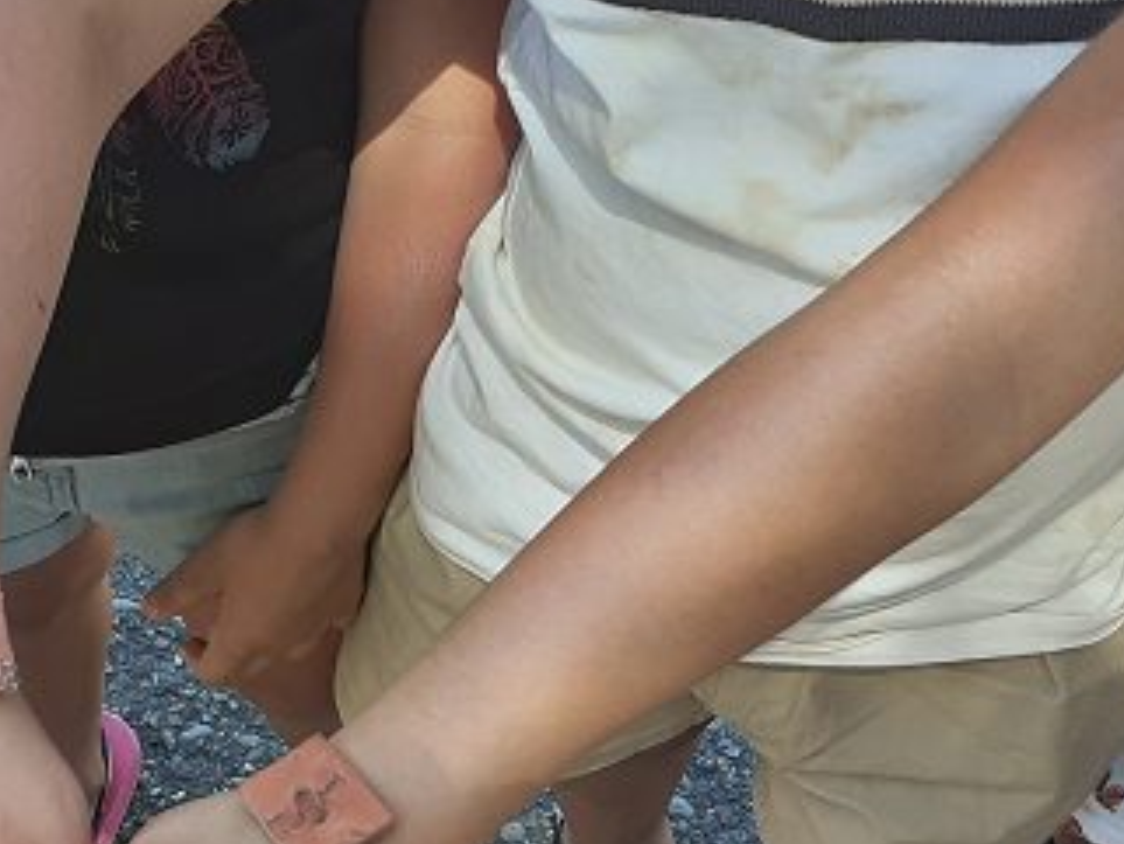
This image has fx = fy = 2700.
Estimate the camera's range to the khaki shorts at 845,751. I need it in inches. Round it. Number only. 37
